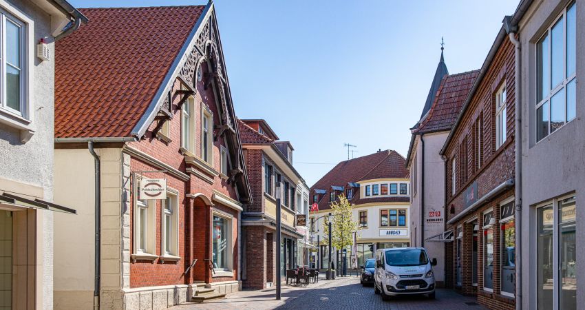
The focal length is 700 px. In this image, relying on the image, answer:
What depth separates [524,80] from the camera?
13.5 m

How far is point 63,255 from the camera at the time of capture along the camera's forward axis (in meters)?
14.8

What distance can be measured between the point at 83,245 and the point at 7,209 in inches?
174

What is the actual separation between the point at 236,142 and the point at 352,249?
151ft

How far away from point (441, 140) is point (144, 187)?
70.0ft

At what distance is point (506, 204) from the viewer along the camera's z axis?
53.0ft

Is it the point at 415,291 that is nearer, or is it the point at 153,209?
the point at 153,209

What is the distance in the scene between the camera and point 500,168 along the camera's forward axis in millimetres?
16406

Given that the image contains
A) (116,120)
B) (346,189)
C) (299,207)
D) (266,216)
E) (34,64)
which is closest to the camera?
(34,64)

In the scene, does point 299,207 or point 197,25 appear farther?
point 299,207

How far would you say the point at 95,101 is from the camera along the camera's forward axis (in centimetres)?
1630

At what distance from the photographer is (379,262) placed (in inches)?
967

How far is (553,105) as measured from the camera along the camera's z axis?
1184 cm

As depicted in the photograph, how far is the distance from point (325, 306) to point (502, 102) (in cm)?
792

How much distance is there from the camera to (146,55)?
59.7 ft

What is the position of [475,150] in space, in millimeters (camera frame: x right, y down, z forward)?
(5711, -139, 21828)

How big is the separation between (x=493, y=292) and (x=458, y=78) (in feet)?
63.9

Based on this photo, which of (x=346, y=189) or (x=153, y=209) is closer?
(x=153, y=209)

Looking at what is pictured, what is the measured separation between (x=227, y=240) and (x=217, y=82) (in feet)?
21.6

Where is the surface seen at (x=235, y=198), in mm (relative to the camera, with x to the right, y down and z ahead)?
(-2256, 1688, 27516)

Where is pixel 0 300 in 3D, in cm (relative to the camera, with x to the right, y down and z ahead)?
(-457, 228, 1098)

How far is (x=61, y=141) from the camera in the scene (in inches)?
583

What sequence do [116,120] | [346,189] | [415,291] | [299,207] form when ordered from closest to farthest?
1. [116,120]
2. [415,291]
3. [299,207]
4. [346,189]
